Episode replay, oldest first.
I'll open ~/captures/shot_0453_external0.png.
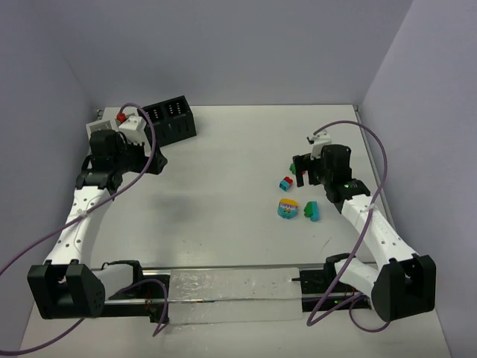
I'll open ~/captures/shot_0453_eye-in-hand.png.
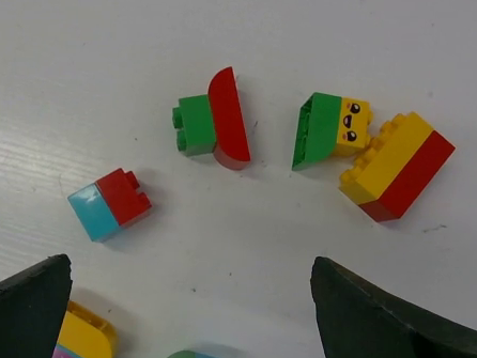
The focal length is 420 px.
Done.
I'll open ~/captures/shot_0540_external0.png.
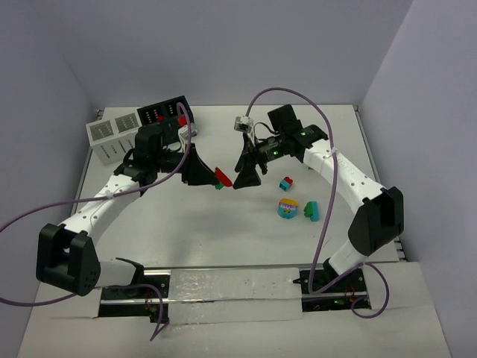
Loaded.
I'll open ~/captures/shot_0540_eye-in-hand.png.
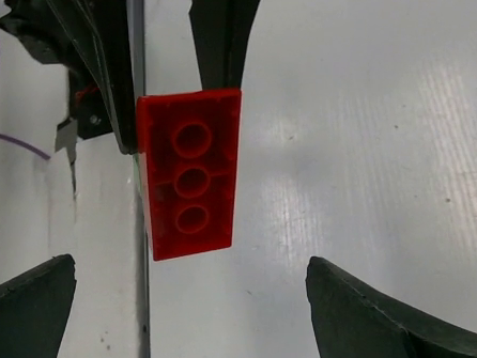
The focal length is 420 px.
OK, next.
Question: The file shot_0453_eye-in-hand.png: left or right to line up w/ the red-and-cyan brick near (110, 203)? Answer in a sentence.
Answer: With the gripper as reference, the red-and-cyan brick near (110, 203) sits to the left.

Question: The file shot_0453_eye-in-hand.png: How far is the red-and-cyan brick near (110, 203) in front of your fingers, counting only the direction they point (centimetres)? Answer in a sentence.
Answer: The approach-axis offset between the TCP and the red-and-cyan brick near (110, 203) is 8.8 centimetres.

